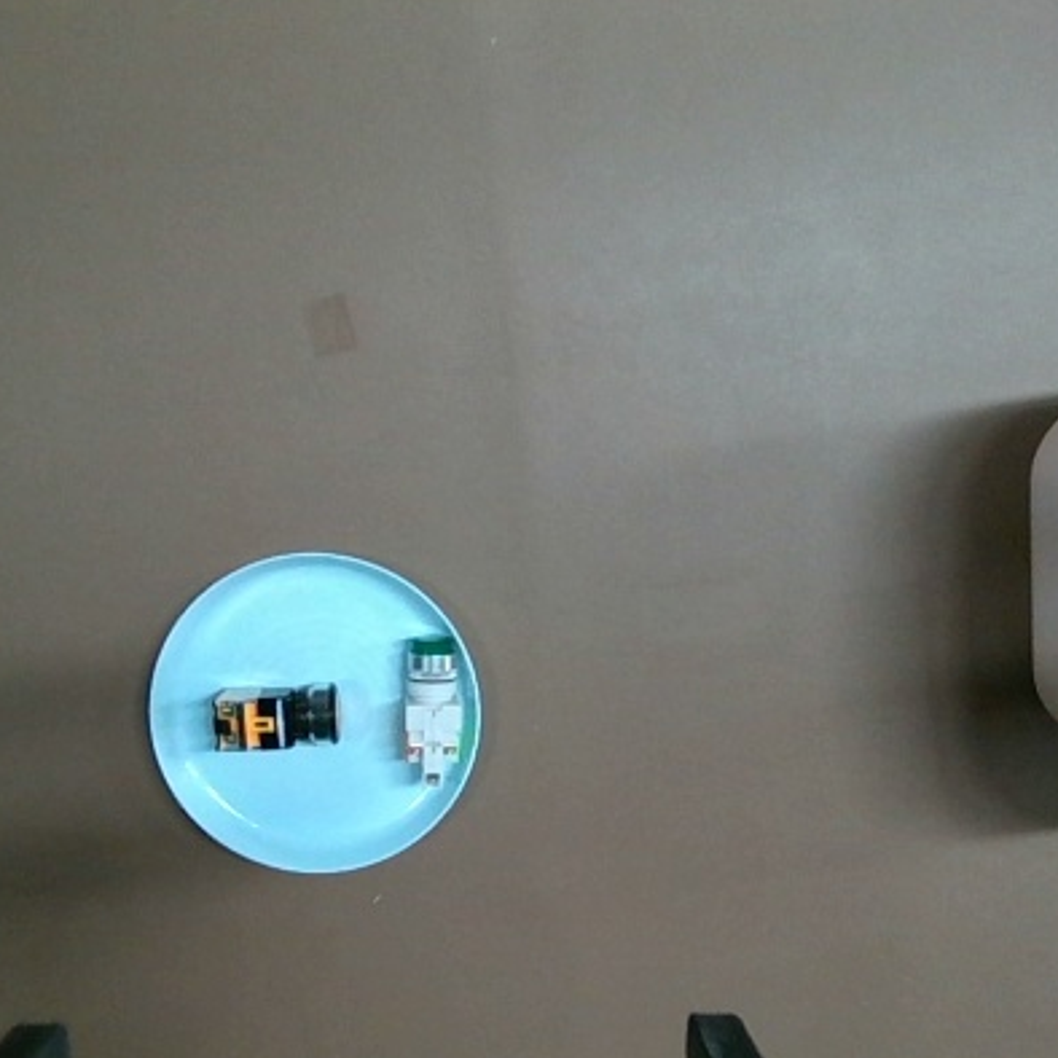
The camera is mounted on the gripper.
Q: Looking at a transparency of this image from the side where it reads correctly, is the plate located at (307,825) to the right or left?
A: left
Q: If the image were mistakenly rotated a full 360 degrees, which side of centre would the plate located at (307,825) land on, left or right?
A: left
